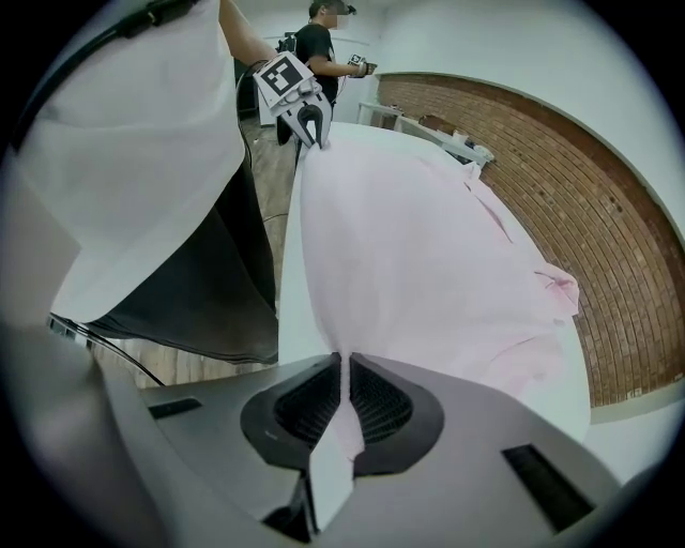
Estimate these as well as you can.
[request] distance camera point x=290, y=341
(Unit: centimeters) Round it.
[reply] 12 centimeters.
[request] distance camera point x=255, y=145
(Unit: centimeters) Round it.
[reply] 216 centimeters.
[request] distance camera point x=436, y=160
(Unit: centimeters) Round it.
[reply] 41 centimeters.
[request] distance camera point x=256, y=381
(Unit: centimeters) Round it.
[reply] 6 centimeters.
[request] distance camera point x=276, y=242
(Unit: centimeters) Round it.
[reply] 116 centimeters.
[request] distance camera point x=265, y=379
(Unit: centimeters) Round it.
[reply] 7 centimeters.
